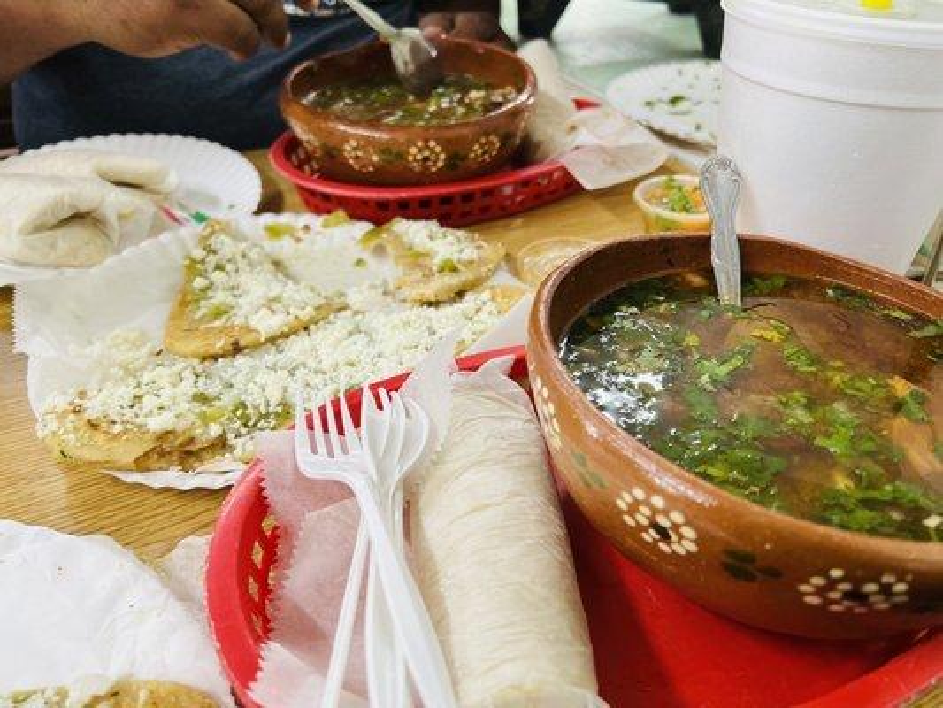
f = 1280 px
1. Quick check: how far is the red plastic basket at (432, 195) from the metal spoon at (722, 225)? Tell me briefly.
12.8 inches
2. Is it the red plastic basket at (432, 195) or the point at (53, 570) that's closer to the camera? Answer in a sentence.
The closer one is the point at (53, 570).
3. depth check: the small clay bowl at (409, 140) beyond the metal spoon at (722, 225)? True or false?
True
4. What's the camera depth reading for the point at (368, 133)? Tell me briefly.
Approximately 35.0 inches.
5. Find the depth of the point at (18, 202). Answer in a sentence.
I'd estimate 32.9 inches.
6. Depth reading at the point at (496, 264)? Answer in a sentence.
The camera is 33.4 inches from the point at (496, 264).
